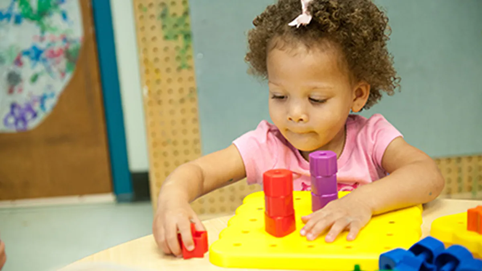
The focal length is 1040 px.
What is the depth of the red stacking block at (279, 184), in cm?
127.8
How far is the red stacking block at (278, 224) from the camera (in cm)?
130.4
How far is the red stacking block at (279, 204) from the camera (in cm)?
129.5
